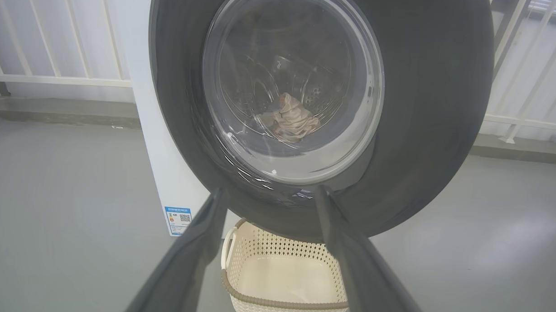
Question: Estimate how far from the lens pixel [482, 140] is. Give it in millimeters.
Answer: 1441 mm.

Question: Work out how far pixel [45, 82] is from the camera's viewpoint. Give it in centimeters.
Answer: 134.6 cm.

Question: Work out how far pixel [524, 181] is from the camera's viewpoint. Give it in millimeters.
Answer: 1141 mm.

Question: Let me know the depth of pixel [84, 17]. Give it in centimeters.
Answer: 115.8 cm.

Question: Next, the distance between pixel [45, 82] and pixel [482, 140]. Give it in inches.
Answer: 113.0 in.

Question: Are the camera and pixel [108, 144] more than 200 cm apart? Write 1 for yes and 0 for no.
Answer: 0

